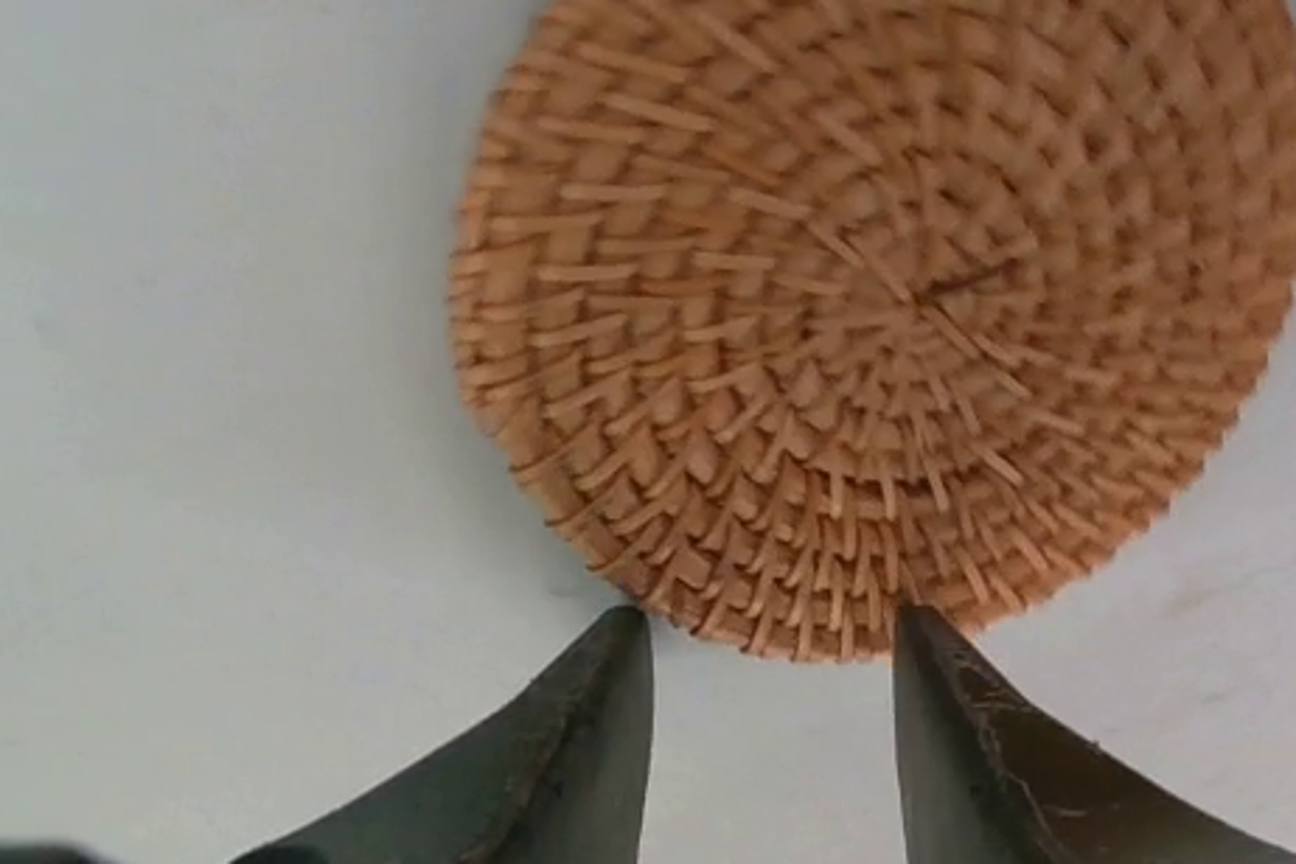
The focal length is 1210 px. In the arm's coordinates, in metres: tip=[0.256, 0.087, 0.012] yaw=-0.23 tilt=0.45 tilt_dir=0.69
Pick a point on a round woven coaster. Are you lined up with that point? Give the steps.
Round woven coaster: at (885, 208)
Going straight down, the gripper lands at: (759, 621)
Gap right in the picture ≈ 0.015 m
Gap up in the picture ≈ 0.051 m
Picture right, in the arm's axes = (cos(yaw), sin(yaw)) = (cos(-0.23), sin(-0.23)) = (0.974, -0.228)
Picture up, in the arm's axes = (-sin(yaw), cos(yaw)) = (0.228, 0.974)
Move = gap right × picture right + gap up × picture up = 0.015 × (0.974, -0.228) + 0.051 × (0.228, 0.974) = (0.026, 0.046) m
Goal = tip + move = (0.256, 0.087) + (0.026, 0.046) = (0.282, 0.133) m
Distance to move = √(0.026² + 0.046²) = 0.053 m
Lined up (within 0.02 m)? 0.053 ≥ 0.02, so no
